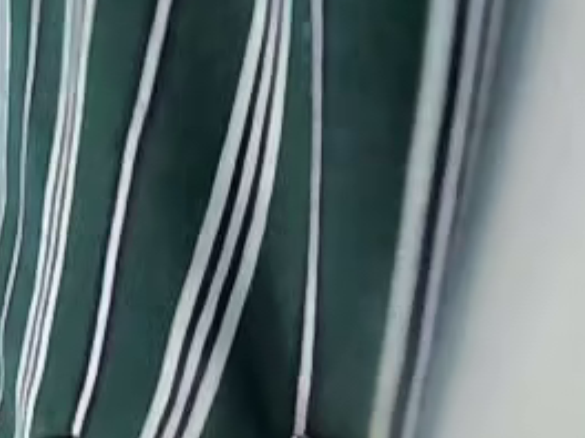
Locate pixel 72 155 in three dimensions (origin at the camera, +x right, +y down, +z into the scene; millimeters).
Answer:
(-43, -13, 132)

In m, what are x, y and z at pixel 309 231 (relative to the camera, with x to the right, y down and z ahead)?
(0.002, 0.002, 0.094)

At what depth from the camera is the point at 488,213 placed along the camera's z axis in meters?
0.089

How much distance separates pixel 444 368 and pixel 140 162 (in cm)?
6.2

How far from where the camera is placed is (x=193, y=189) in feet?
0.375

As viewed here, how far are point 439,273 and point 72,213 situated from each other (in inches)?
2.85

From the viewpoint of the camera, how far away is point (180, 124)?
0.117 m

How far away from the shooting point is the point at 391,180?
89 mm

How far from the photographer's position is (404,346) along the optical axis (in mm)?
88

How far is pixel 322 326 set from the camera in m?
0.091

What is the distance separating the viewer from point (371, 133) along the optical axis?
0.090 m

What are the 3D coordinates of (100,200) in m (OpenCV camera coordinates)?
(-0.034, -0.004, 0.119)

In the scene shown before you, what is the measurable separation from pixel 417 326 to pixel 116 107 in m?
0.069

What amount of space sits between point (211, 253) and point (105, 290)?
0.072 ft

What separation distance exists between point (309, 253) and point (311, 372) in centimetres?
1.6

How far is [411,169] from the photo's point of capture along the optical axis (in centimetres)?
8.9

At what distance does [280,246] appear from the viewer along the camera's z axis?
0.097 meters
